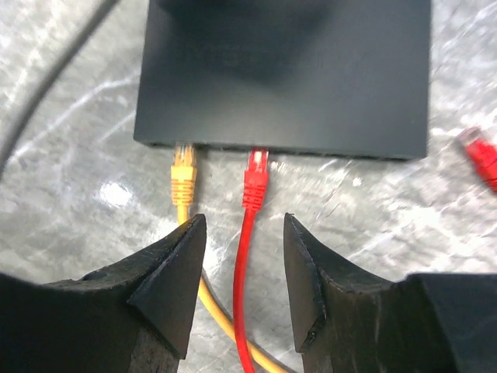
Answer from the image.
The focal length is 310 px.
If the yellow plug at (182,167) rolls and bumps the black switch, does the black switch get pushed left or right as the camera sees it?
Right
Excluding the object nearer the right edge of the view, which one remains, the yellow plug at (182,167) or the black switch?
The yellow plug
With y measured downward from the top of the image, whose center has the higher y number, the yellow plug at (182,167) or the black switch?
The yellow plug
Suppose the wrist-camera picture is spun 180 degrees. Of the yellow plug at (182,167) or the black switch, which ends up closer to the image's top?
The yellow plug
